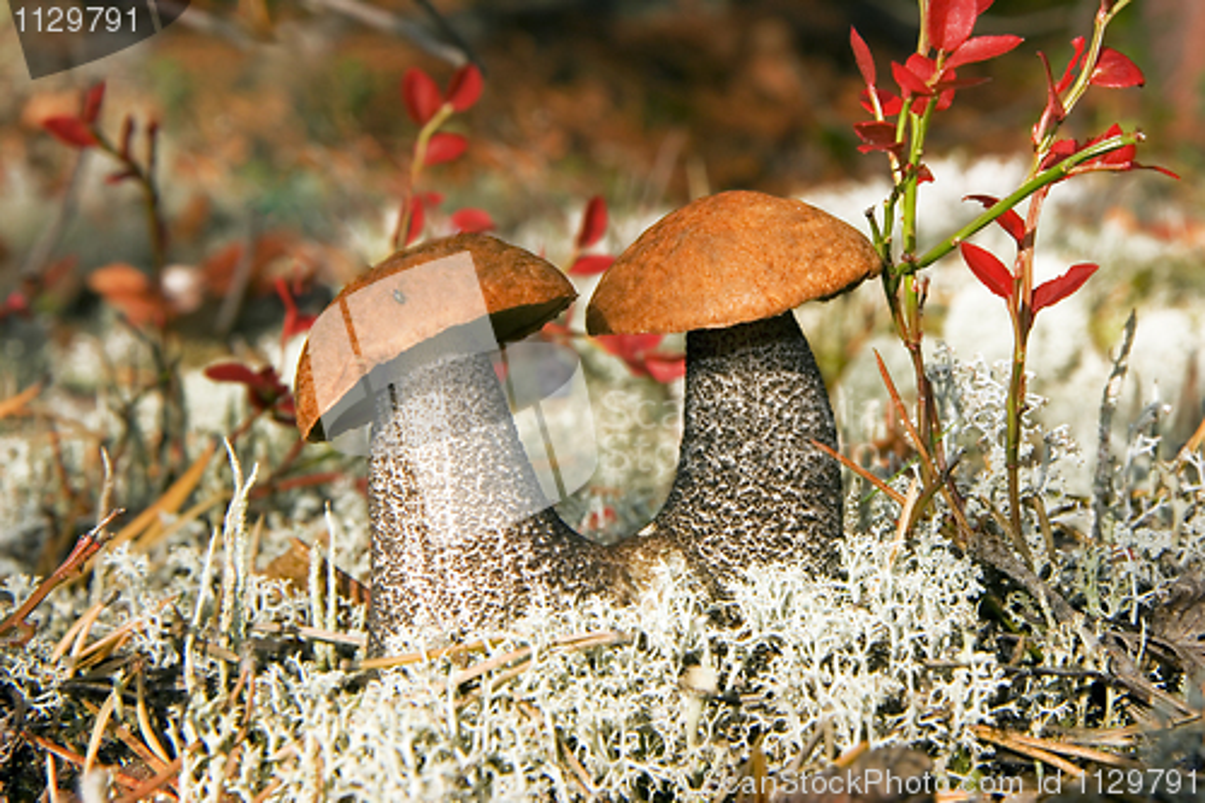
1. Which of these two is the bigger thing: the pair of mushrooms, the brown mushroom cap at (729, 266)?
pair of mushrooms
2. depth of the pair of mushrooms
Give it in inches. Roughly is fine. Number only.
9
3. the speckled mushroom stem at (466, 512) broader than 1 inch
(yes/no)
yes
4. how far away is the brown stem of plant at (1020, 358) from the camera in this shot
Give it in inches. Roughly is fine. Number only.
8
